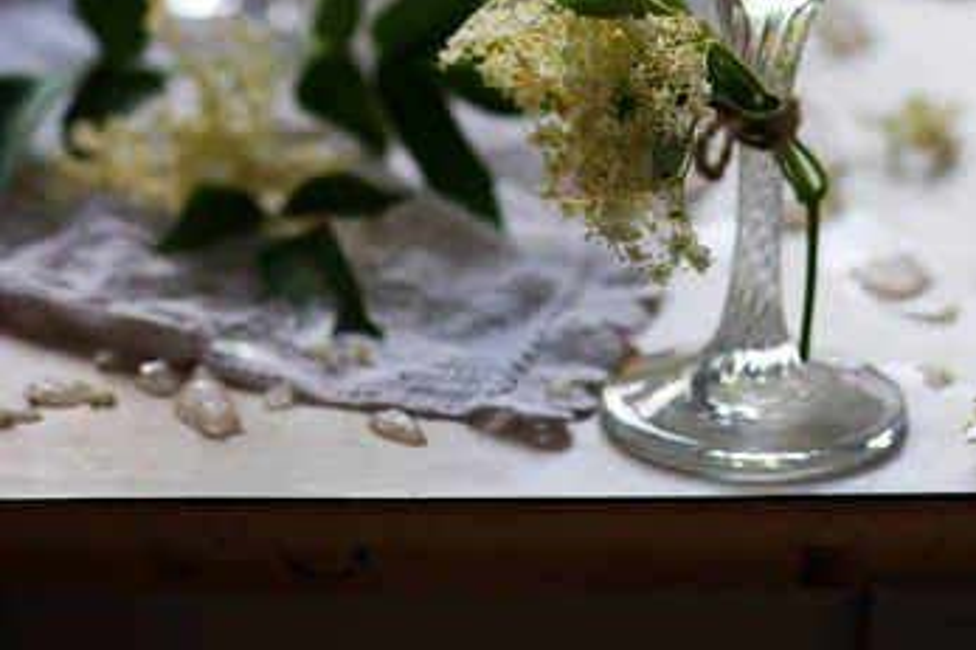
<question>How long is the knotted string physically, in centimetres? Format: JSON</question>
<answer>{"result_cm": 2.1}</answer>
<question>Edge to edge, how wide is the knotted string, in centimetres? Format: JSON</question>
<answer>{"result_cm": 0.8}</answer>
